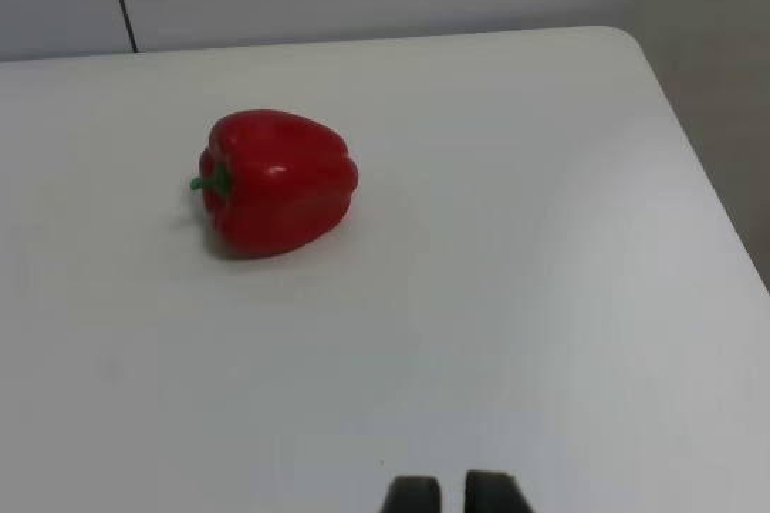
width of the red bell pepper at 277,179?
3.6 inches
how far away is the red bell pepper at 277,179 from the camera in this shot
19.0 inches
